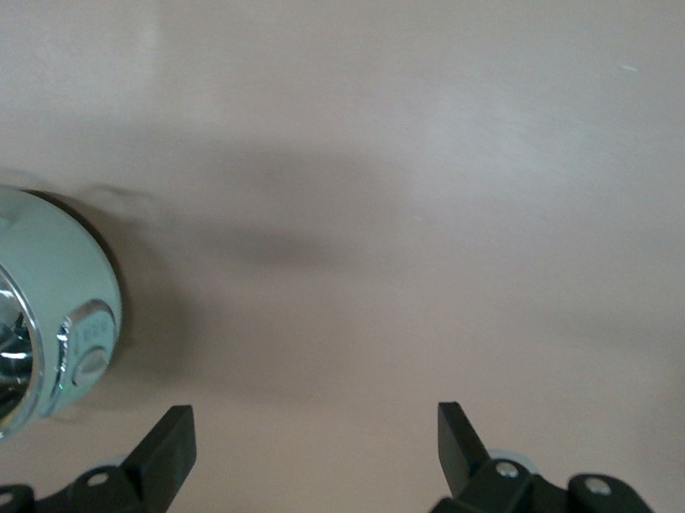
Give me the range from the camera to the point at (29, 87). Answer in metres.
Depth: 0.435 metres.

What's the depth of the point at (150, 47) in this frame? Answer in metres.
Roughly 0.415 metres.

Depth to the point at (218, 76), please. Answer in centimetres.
It's 41.6 centimetres away.

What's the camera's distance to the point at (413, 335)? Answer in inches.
It's about 18.2 inches away.

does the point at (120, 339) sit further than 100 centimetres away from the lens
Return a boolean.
False

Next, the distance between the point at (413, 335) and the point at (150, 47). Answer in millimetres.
About 408 millimetres.

